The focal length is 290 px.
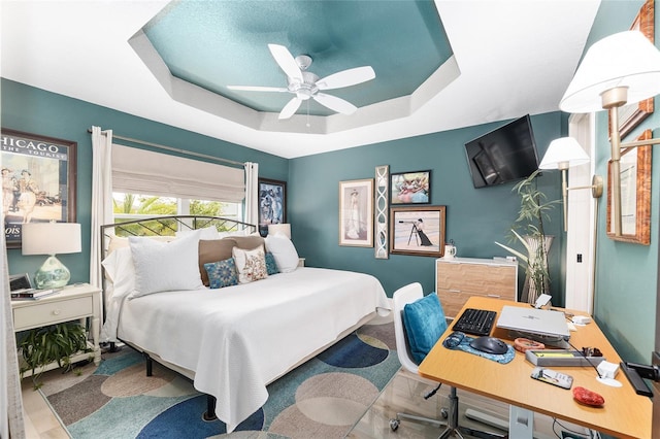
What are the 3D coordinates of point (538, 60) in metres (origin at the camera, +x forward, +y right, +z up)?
(2.24, 1.60, 1.22)

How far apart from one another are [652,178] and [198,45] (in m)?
2.92

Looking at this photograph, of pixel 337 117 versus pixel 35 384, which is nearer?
pixel 35 384

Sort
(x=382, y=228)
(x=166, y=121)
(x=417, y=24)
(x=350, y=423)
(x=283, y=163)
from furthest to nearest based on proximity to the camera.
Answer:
(x=283, y=163) > (x=382, y=228) > (x=166, y=121) > (x=417, y=24) > (x=350, y=423)

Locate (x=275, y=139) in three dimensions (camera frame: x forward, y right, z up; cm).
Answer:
(426, -79, 117)

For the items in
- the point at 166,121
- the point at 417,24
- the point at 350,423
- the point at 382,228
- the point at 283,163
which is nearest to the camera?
the point at 350,423

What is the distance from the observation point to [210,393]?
176 cm

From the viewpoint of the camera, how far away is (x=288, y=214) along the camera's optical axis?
5465 mm

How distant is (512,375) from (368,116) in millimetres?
3292

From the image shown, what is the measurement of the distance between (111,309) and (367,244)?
10.6 feet

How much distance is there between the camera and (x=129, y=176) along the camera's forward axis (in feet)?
10.6

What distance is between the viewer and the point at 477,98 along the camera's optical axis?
2.92m

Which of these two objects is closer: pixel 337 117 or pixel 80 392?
pixel 80 392

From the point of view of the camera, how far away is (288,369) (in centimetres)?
212

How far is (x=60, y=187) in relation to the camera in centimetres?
278

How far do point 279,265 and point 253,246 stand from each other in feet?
1.32

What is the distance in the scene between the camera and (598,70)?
85 centimetres

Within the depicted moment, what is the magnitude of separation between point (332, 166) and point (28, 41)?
11.9 ft

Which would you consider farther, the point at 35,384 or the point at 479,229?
the point at 479,229

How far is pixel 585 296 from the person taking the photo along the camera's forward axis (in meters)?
2.24

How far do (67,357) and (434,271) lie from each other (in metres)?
3.93

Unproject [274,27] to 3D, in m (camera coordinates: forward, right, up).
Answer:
(2.19, -0.41, 1.44)

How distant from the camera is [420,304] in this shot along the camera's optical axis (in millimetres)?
1684
